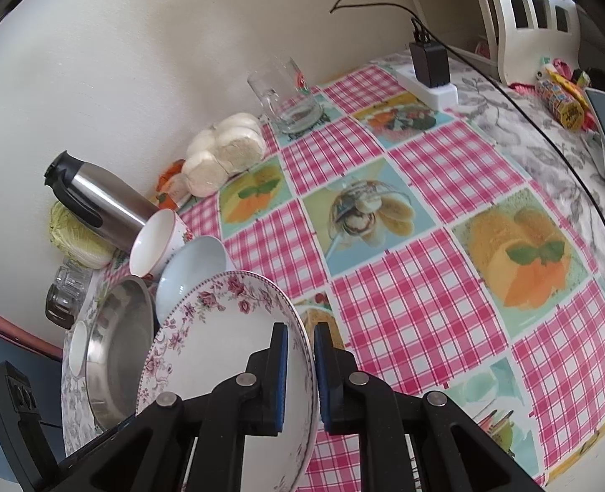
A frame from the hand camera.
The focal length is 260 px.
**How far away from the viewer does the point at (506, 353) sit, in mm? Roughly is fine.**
~138 millimetres

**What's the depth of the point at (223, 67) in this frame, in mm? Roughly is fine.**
~424 millimetres

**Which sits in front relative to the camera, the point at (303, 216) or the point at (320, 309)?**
the point at (320, 309)

